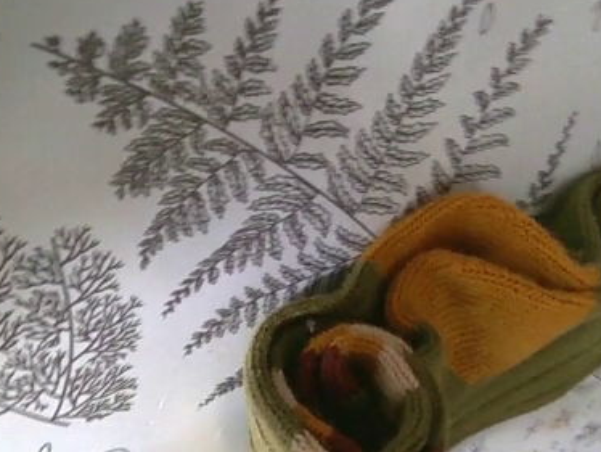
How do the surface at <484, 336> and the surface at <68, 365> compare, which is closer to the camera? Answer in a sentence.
The surface at <68, 365> sits closer.
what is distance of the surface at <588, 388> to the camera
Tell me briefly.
Roughly 24.5cm.
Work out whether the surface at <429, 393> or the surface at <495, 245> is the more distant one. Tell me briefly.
Looks like the surface at <495, 245>.
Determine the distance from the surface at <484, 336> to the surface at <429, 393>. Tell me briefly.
Somewhere around 3.5cm.
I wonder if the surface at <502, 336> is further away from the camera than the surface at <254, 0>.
yes
